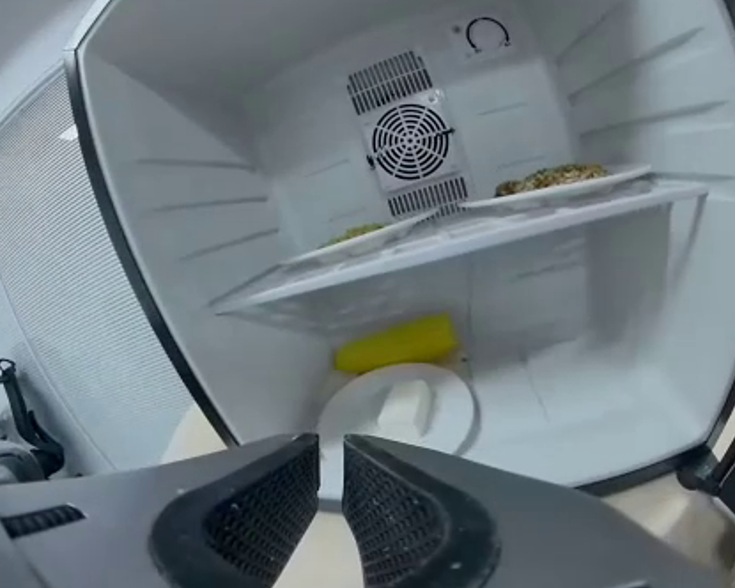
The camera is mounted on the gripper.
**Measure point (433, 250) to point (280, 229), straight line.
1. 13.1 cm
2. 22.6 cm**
2. 22.6 cm

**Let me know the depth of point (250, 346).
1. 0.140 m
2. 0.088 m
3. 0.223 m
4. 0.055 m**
3. 0.223 m

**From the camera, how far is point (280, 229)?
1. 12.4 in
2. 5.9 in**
1. 12.4 in

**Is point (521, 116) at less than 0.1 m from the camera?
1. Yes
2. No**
2. No

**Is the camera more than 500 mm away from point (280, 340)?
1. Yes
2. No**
2. No

